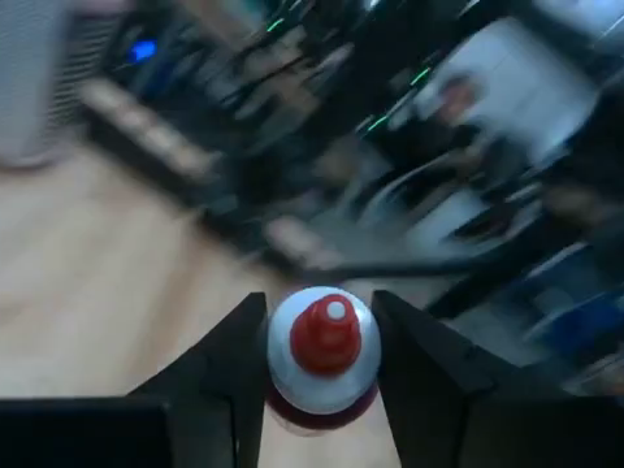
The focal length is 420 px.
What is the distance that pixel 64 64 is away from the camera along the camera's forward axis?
38.8 centimetres

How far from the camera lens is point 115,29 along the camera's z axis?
1.361 ft

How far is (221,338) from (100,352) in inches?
13.33

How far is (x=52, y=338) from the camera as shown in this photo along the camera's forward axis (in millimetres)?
335

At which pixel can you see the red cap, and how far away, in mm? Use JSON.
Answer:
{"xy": [326, 341], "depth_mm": 90}

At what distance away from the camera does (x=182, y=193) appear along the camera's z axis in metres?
0.602

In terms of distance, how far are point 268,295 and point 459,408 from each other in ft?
1.795

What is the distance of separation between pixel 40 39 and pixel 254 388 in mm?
430

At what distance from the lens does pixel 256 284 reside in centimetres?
59.6

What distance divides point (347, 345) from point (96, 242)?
42.5 cm

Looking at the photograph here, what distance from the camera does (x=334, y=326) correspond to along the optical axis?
9.0 centimetres

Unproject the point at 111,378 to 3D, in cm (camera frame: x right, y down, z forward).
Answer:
(-17.2, 12.4, 34.7)

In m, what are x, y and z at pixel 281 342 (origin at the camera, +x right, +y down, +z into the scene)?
(-0.007, 0.025, 0.095)

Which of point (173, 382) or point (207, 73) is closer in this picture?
point (173, 382)

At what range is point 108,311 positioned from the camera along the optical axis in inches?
15.42

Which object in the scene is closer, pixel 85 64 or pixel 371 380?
pixel 371 380

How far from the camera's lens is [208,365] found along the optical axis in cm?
6.5

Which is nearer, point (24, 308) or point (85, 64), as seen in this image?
point (24, 308)
